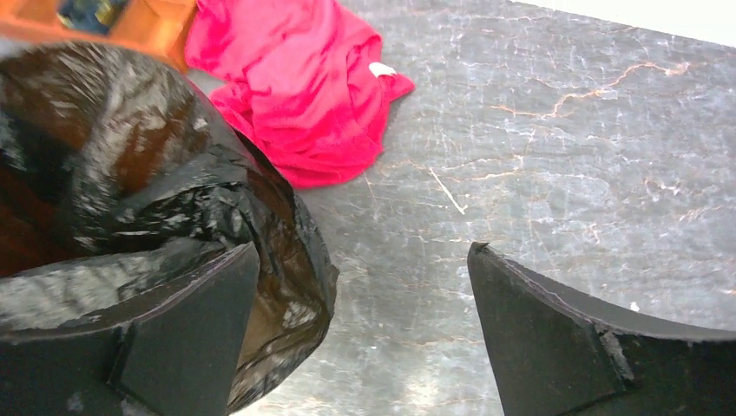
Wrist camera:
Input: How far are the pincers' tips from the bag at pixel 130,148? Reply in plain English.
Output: The distance from the fingertips to the bag at pixel 130,148 is 6.8 in.
